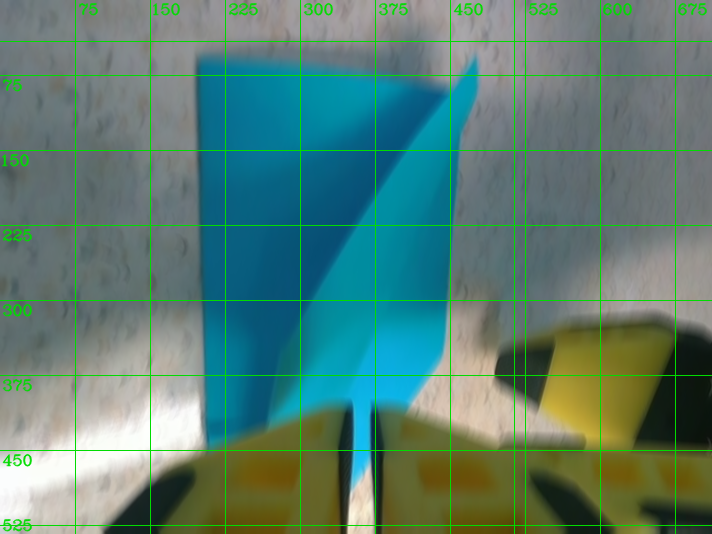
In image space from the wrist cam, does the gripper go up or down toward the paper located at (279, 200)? up
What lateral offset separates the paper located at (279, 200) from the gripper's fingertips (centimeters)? left 2.5cm
